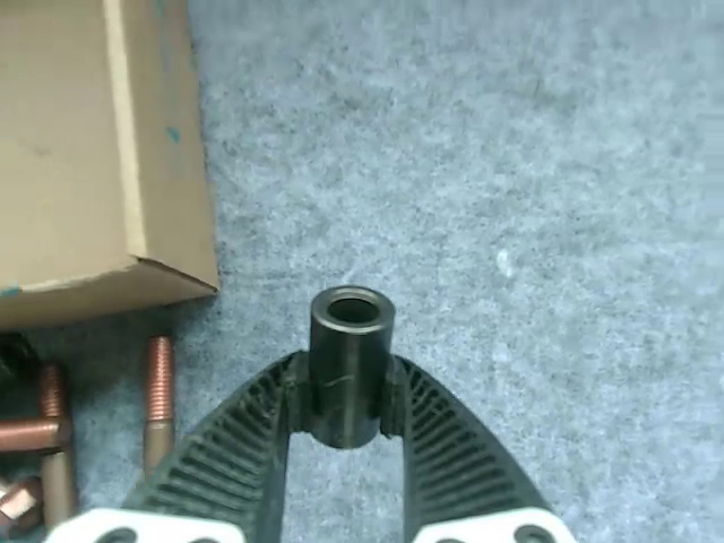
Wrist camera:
Operator: The black sleeve: how long?
A) 0.9 cm B) 3.8 cm C) 7.6 cm D) 1.9 cm
Robot: B
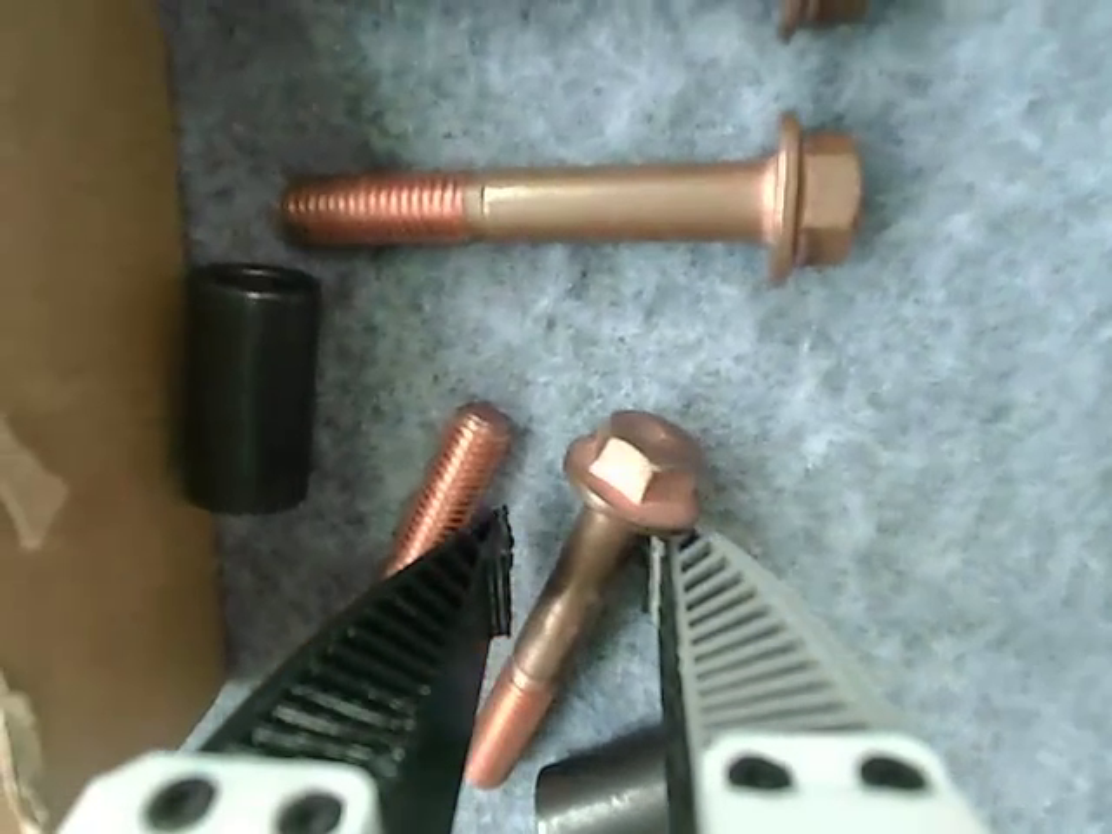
Operator: The loose sleeve: how long?
A) 3.7 cm B) 1.8 cm
Robot: A
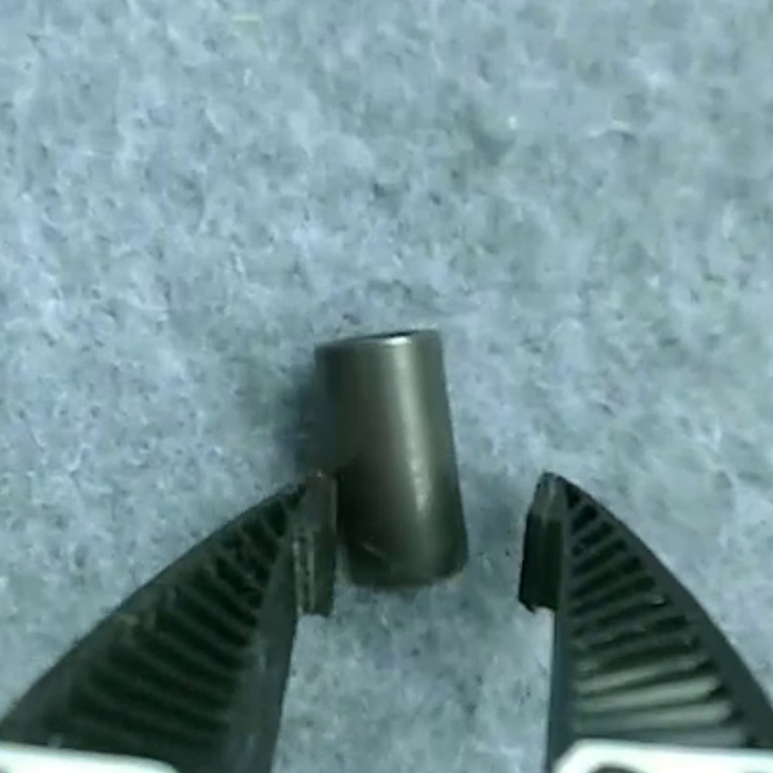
Operator: The dark sleeve: how long?
A) 13.2 cm B) 3.4 cm C) 6.7 cm D) 1.7 cm
Robot: B
